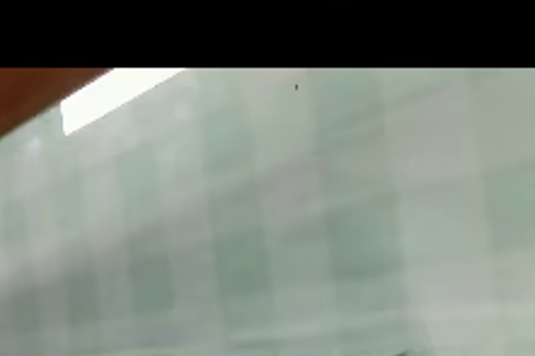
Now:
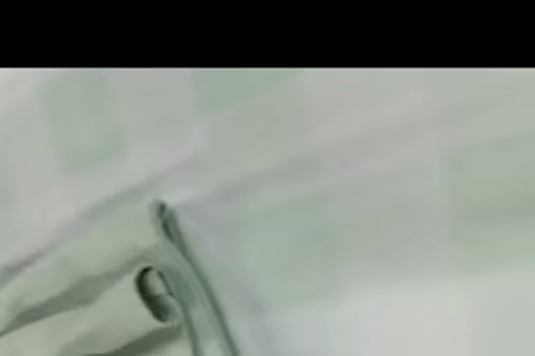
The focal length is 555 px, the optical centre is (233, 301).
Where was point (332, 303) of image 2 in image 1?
out of view
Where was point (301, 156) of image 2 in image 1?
out of view
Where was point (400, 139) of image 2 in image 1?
out of view
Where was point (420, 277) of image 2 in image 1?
out of view
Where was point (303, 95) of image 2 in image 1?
out of view
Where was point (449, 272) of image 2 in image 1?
out of view
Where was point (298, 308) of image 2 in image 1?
out of view
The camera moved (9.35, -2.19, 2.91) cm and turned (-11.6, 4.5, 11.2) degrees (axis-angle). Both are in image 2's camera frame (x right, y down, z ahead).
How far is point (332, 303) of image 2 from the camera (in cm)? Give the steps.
In image 1: out of view, so can't triangulate
Estimated depth ≈ 21.3 cm
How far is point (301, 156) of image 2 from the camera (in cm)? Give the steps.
In image 1: out of view, so can't triangulate
Estimated depth ≈ 19.8 cm
